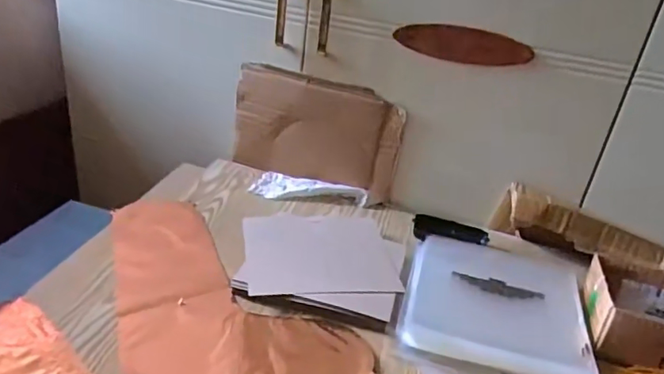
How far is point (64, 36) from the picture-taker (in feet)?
3.353

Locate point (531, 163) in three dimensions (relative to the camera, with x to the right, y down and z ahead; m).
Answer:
(0.315, -0.037, 0.841)

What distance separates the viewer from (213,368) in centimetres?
54.3

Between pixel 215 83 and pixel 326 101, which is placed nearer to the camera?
pixel 326 101

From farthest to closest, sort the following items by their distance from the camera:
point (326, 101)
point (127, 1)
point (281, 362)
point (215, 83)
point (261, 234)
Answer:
point (215, 83)
point (127, 1)
point (326, 101)
point (261, 234)
point (281, 362)

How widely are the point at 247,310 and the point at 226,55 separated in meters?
0.666

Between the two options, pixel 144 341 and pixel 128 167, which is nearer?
pixel 144 341

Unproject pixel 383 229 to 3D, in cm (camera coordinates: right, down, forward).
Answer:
(7.8, 6.4, 80.1)

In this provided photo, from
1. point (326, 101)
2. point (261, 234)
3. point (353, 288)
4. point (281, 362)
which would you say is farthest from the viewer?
point (326, 101)

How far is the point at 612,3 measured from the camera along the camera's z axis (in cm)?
72.4

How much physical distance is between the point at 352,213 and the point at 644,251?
437mm

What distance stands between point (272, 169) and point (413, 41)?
33.8cm

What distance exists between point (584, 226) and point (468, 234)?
0.170 meters

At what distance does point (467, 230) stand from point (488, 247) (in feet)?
0.145

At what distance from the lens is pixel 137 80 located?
3.666 ft

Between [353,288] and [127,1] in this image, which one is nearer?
[353,288]

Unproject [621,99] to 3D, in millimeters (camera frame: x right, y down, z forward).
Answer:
(413, -125, 759)

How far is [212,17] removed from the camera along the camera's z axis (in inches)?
42.76

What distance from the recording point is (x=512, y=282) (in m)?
0.699

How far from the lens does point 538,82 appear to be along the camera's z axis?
0.799m

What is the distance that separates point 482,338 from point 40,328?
0.486m

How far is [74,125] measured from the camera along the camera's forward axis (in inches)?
43.45

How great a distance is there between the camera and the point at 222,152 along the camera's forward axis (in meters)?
1.200
